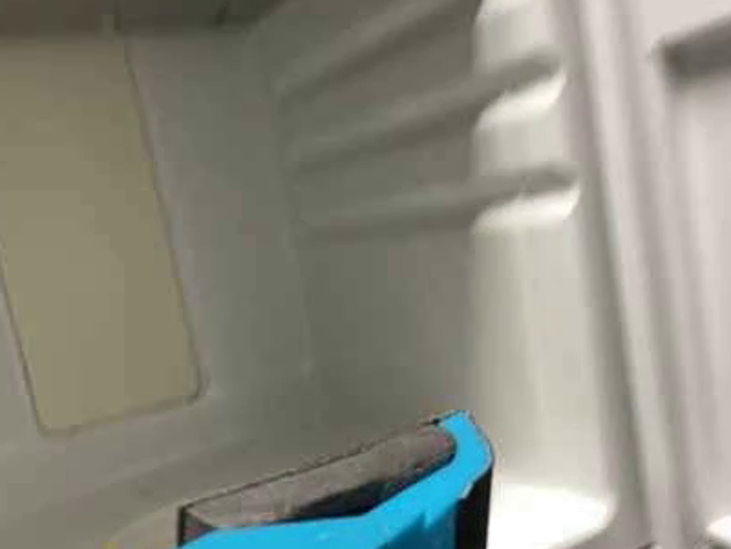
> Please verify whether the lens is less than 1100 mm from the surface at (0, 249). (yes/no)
yes
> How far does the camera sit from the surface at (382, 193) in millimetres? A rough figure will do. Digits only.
469
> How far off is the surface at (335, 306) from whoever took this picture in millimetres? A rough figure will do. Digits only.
538
